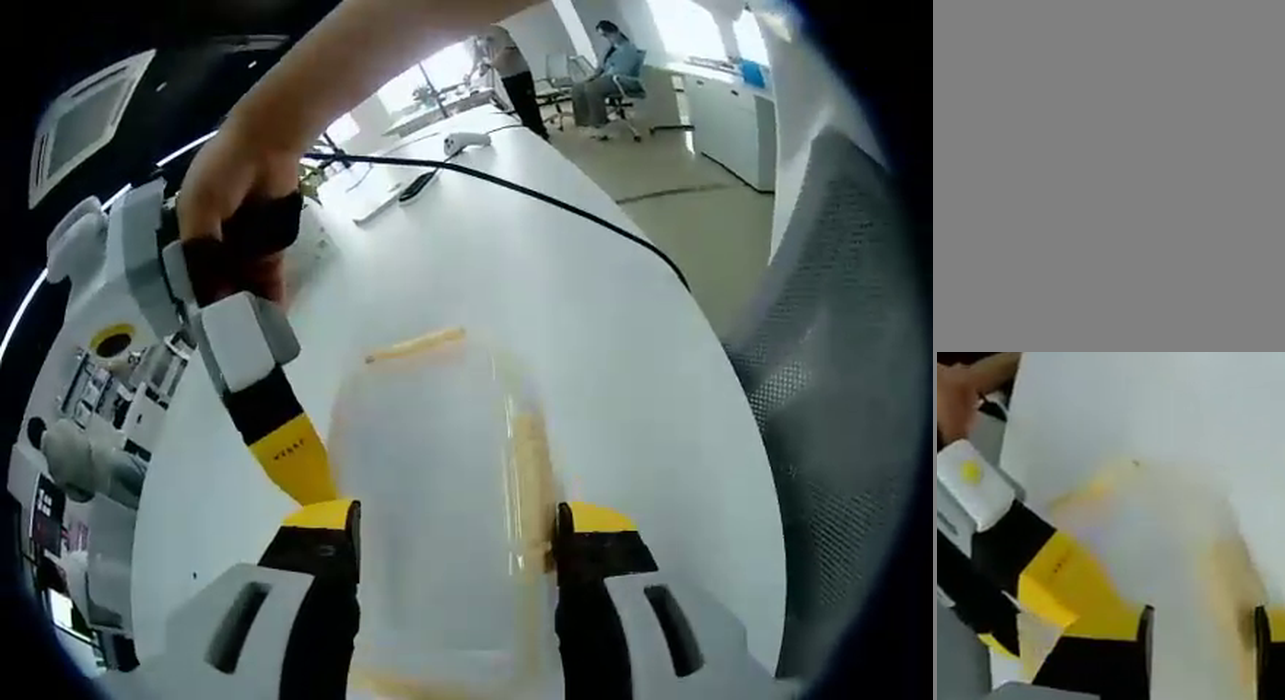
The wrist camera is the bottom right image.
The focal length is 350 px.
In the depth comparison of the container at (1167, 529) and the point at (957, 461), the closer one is the point at (957, 461).
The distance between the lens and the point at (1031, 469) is 37 centimeters.
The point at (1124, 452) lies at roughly 29 centimeters from the camera.
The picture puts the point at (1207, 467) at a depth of 23 centimeters.
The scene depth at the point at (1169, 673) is 20 centimeters.
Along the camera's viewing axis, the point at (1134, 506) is 26 centimeters out.
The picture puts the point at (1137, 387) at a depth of 32 centimeters.
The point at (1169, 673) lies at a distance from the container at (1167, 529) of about 10 centimeters.
